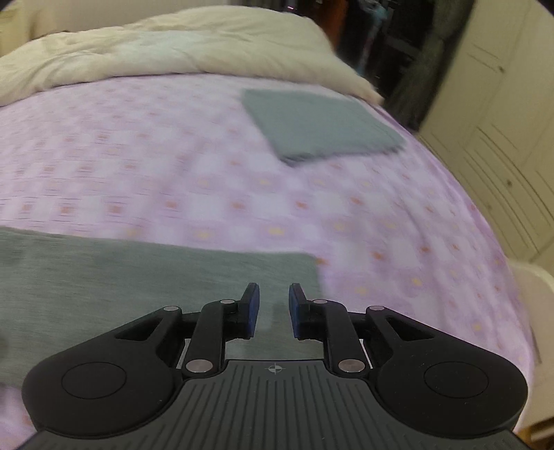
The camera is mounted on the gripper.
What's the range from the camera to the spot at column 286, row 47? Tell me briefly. Approximately 640 mm.
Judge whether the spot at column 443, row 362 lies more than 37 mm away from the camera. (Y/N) Y
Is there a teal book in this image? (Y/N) N
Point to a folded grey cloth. column 319, row 125
